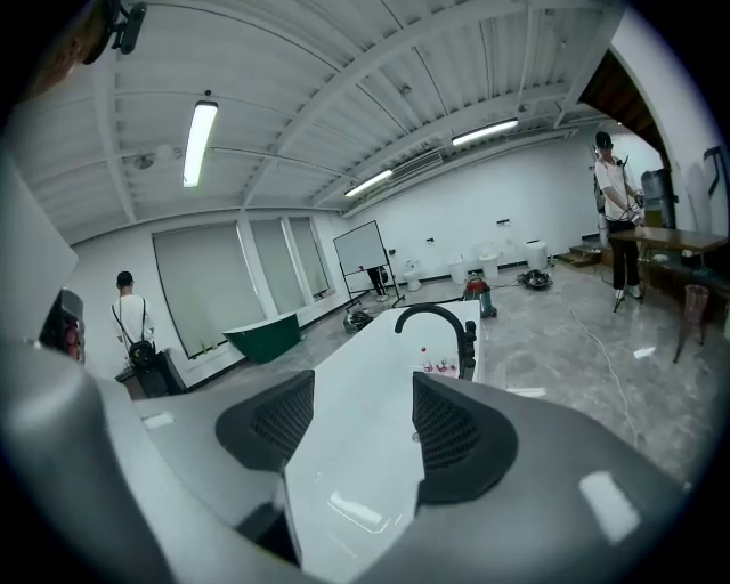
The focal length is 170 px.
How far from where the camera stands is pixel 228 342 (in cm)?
259.6

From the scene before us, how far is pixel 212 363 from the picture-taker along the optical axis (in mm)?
2236

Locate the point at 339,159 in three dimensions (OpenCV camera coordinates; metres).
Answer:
(-0.403, -2.365, 2.723)

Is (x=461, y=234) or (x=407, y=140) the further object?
(x=461, y=234)

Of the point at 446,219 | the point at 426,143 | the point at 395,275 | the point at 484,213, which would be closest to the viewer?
the point at 426,143

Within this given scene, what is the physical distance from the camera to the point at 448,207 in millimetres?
3717

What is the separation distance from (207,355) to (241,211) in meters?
2.768

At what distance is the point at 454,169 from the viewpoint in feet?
10.986

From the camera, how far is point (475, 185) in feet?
10.550

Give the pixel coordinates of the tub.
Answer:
[354,456]

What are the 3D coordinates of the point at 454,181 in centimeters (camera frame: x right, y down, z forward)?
(221.6, -253.5, 344.8)

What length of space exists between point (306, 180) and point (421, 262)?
345.6 cm

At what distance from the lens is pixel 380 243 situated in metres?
3.398

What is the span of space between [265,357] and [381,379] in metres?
2.241

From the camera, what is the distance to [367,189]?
14.158 ft

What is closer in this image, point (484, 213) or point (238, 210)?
point (238, 210)

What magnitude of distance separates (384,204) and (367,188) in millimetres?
675

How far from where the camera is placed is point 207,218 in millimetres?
2409
